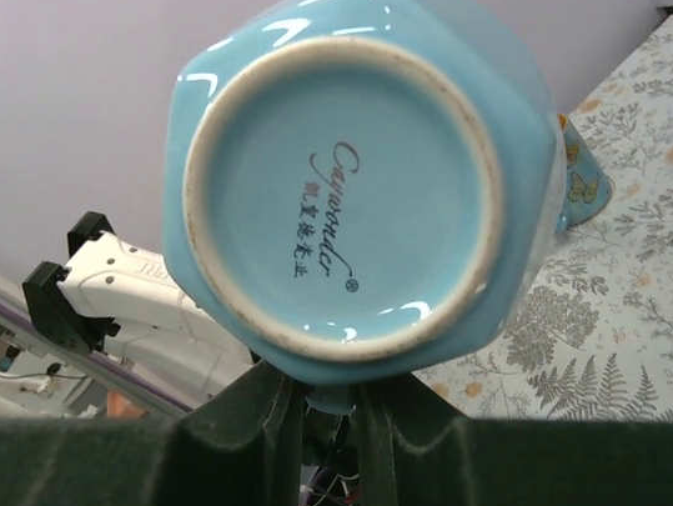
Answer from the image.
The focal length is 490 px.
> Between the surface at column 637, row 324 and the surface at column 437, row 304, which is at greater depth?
surface at column 637, row 324
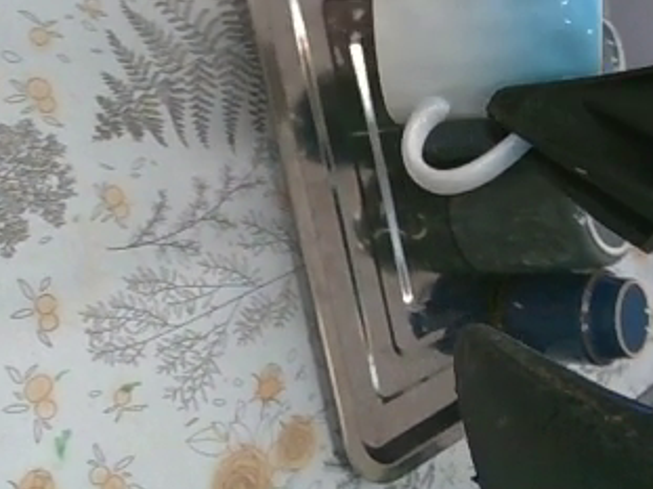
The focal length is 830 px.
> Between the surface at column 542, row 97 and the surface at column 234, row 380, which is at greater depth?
surface at column 234, row 380
